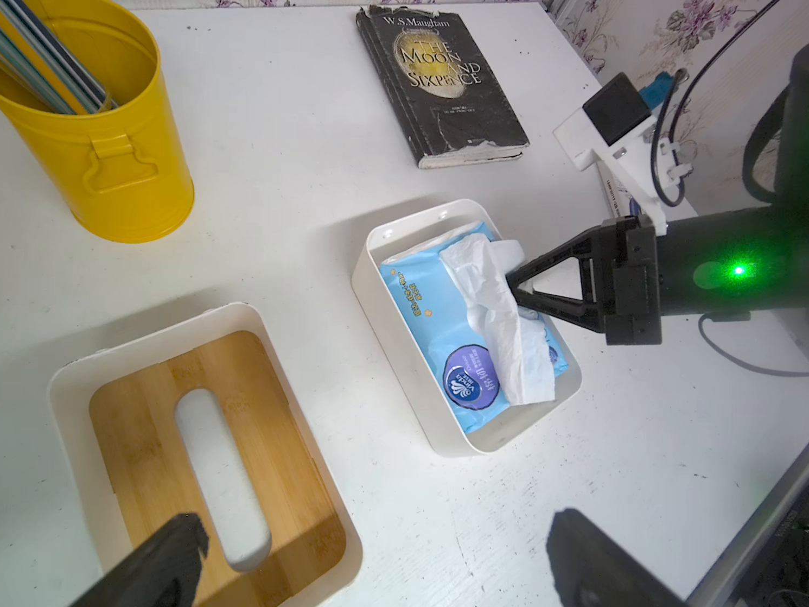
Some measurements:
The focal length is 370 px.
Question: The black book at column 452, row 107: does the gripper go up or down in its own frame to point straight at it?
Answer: up

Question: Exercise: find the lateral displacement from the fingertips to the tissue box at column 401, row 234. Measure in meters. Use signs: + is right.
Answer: +0.020

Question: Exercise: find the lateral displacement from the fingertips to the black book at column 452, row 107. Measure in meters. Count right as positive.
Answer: +0.087

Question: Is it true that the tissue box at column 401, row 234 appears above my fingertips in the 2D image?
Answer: yes

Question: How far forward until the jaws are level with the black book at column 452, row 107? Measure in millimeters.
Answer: 428

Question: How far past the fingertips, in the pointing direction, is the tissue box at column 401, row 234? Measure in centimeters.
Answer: 24.6

